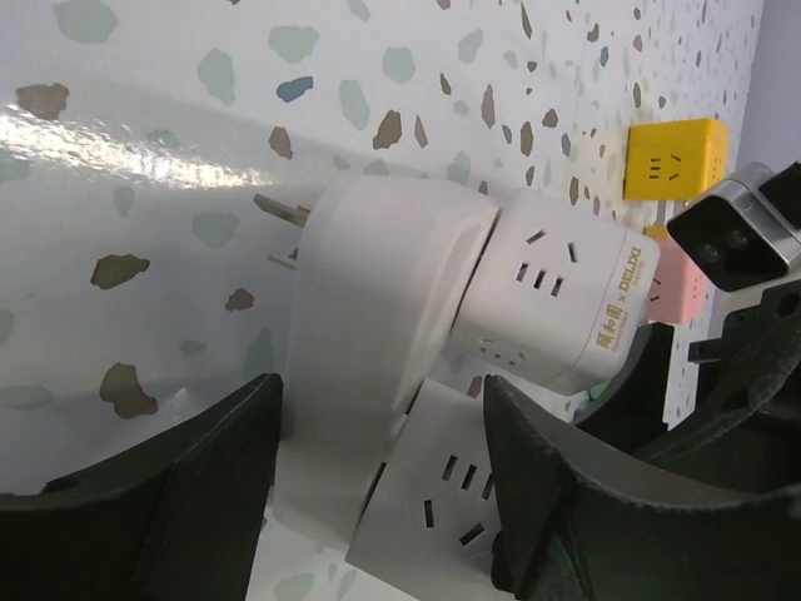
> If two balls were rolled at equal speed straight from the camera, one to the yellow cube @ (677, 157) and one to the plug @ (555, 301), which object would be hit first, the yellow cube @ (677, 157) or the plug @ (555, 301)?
the plug
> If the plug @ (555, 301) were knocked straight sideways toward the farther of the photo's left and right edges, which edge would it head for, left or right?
left
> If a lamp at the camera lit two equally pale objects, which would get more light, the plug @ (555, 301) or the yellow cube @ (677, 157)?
the plug
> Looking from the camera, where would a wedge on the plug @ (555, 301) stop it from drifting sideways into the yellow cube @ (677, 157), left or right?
right
